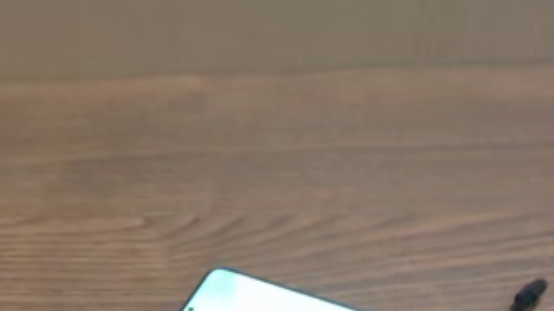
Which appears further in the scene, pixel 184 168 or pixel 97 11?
pixel 97 11

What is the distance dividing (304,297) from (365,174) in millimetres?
151

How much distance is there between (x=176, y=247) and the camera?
0.374 meters

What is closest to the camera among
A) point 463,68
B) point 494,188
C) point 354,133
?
point 494,188

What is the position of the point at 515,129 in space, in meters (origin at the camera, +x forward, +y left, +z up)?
(0.510, -0.193, 0.021)

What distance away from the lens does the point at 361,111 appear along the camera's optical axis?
0.540m

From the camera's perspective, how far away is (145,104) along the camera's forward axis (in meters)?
0.554

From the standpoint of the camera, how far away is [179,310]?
12.90 inches

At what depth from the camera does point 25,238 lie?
0.380 metres

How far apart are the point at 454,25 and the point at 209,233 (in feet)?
1.194

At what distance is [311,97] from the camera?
56.7cm

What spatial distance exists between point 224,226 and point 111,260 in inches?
3.12

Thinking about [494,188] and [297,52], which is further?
[297,52]

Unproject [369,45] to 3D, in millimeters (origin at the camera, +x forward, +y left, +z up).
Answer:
(616, -92, 113)

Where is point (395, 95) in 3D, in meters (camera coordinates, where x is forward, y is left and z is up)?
(0.569, -0.109, 0.056)

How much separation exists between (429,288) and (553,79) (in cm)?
33.8

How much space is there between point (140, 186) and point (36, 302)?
13.0cm

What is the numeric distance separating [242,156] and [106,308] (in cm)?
18.3

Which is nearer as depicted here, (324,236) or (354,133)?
(324,236)

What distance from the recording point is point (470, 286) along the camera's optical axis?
1.151 feet

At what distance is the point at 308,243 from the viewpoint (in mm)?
380

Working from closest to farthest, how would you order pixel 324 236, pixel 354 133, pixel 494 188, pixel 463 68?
pixel 324 236
pixel 494 188
pixel 354 133
pixel 463 68

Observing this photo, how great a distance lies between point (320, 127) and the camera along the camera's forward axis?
51.4 cm
